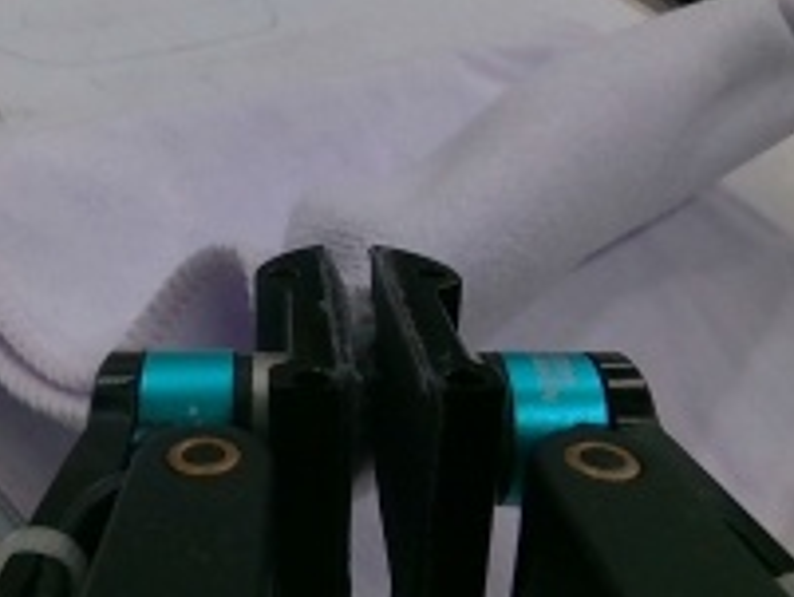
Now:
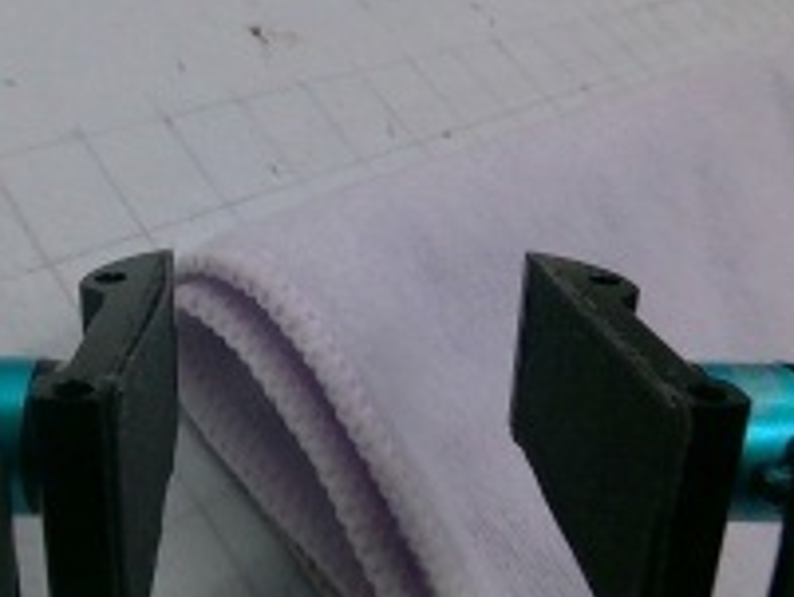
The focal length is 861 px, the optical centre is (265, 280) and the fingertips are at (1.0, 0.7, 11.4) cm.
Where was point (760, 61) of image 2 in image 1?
[451, 78]
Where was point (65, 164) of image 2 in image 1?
out of view
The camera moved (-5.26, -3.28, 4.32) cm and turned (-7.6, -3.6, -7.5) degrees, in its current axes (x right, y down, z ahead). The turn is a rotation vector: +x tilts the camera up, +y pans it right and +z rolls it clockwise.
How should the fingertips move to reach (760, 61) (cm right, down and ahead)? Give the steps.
In image 1: (451, 78)
Lens distortion: small
Without the rotation = (451, 78) rotated by (7.6, 3.6, 7.5) degrees = (551, -20)
Parallax in x = 551 - 760 = -209 px
Pixels from centre = 551 - 265 = 286 px
Depth = (focal length × move right - pixels from centre × move ahead) / parallax = (861 × (-5.26) - 286 × 4.32) / (-209) = (-4528.86 - 1235.52) / (-209) = -5764.38 / (-209) = 27.6 cm
Right of the camera ≈ 16.0 cm
Down from the camera ≈ -7.1 cm
From the fingertips = (right, down, depth) - fingertips = (16.0, -7.1, 27.6) - (1.0, 0.7, 11.4) = (15.0, -7.8, 16.2) cm
Would closing now pinch that exact spot? no
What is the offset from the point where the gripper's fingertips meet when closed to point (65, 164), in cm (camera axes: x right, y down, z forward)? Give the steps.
In image 1: out of view, so can't triangulate
Depth by eye ≈ 15.7 cm
Right of the camera = (x - centre x) × depth / focal length = (65 - 265) × 15.7 / 861 = -3.6 cm
Down from the camera = (y - centre y) × depth / focal length = (164 - 280) × 15.7 / 861 = -2.1 cm
From the fingertips = (right, down, depth) - fingertips = (-3.6, -2.1, 15.7) - (1.0, 0.7, 11.4) = (-4.6, -2.8, 4.3) cm
Would closing now pinch that exact spot? no
